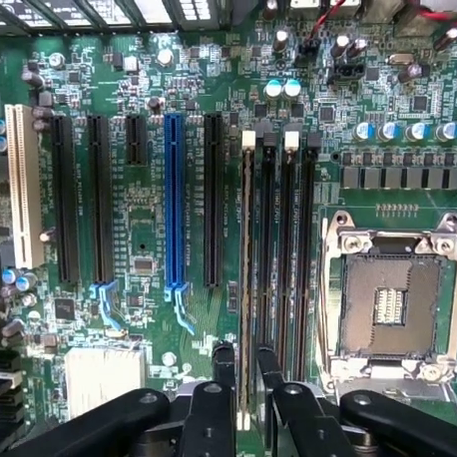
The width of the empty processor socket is 5cm.
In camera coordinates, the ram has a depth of 22cm.
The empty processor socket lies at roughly 21cm from the camera.
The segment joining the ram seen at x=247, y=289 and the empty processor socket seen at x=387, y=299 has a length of 8cm.
